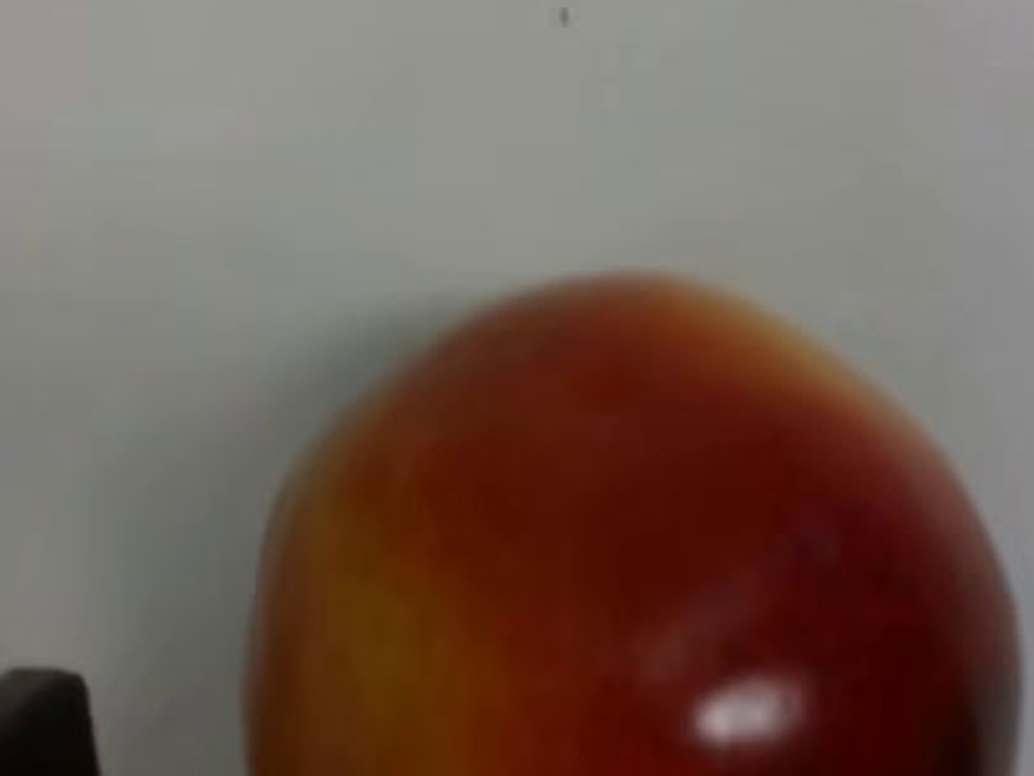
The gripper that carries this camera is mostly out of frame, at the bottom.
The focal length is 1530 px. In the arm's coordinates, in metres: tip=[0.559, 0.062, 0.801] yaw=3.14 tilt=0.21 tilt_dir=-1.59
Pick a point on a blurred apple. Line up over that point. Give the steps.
Blurred apple: at (630, 648)
Spot straight below the gripper: (634, 774)
Gap right in the image ≈ 0.000 m
Gap up in the image ≈ 0.015 m
Image right, in the arm's axes = (cos(yaw), sin(yaw)) = (cos(3.14), sin(3.14)) = (-1.000, 0.002)
Image up, in the arm's axes = (-sin(yaw), cos(yaw)) = (-0.002, -1.000)
Move = gap right · image right + gap up · image up = 0.000 · (-1.000, 0.002) + 0.015 · (-0.002, -1.000) = (0.000, -0.015) m
New position = tip + move = (0.559, 0.062) + (0.000, -0.015) = (0.559, 0.047) m
Distance to move = √(0.000² + (-0.015)²) = 0.015 m
Already lined up (within 0.02 m)? 0.015 < 0.02, so yes
